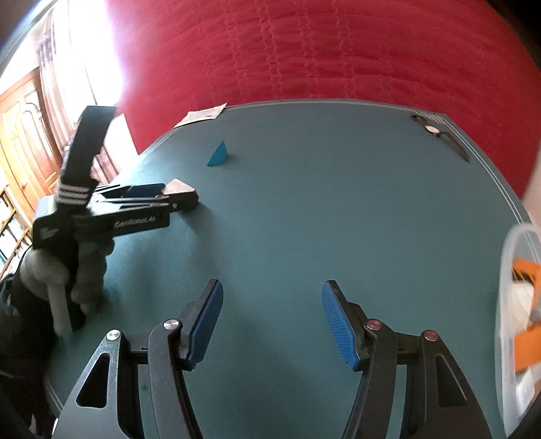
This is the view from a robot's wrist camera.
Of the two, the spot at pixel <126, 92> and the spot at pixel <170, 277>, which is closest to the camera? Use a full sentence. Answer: From the camera's viewpoint, the closer of the spot at pixel <126, 92> and the spot at pixel <170, 277> is the spot at pixel <170, 277>.
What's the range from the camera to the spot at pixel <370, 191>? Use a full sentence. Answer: From where the picture was taken, the spot at pixel <370, 191> is about 198 mm away.
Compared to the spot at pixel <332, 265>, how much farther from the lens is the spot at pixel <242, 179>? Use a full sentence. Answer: The distance from the camera to the spot at pixel <242, 179> exceeds that to the spot at pixel <332, 265> by 98 mm.
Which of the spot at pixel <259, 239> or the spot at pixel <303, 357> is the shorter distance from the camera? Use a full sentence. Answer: In the comparison between the spot at pixel <259, 239> and the spot at pixel <303, 357>, the closer to the camera is the spot at pixel <303, 357>.
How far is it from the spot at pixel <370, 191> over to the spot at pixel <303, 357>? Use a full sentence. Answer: The distance of the spot at pixel <370, 191> from the spot at pixel <303, 357> is about 169 mm.
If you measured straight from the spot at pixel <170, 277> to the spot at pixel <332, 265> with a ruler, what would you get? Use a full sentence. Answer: distance from the spot at pixel <170, 277> to the spot at pixel <332, 265> is roughly 138 mm
